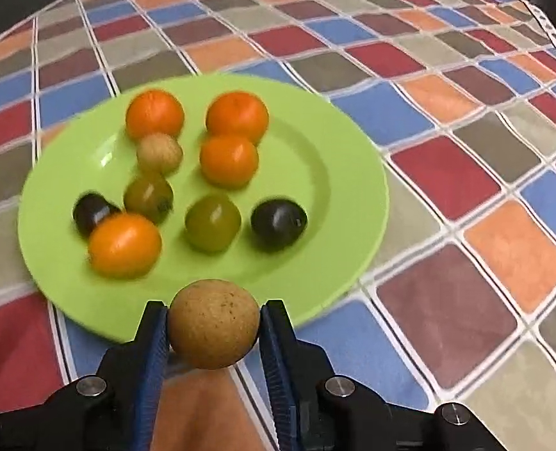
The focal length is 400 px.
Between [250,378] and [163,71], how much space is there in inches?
10.93

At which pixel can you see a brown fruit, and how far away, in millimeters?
(213, 324), 113 millimeters

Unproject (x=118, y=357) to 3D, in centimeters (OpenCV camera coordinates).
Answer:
(-3.9, 3.4, 9.0)

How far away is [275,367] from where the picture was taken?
0.328ft

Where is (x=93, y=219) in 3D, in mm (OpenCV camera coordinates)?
(-93, -3, 185)

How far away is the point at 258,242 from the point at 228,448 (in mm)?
104

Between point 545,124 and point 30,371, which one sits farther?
point 545,124

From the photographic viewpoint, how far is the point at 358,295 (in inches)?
7.58

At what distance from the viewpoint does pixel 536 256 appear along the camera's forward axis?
0.698 ft

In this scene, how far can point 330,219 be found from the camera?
0.676ft

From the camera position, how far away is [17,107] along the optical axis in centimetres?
29.2

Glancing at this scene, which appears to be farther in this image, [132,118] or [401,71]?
[401,71]

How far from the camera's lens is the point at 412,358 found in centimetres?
17.2

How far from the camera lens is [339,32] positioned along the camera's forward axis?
398mm

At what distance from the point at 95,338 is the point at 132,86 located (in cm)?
22.9

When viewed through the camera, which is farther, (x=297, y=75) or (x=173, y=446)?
(x=297, y=75)

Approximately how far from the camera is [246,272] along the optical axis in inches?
7.53

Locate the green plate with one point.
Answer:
(337, 162)

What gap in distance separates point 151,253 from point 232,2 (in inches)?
16.15
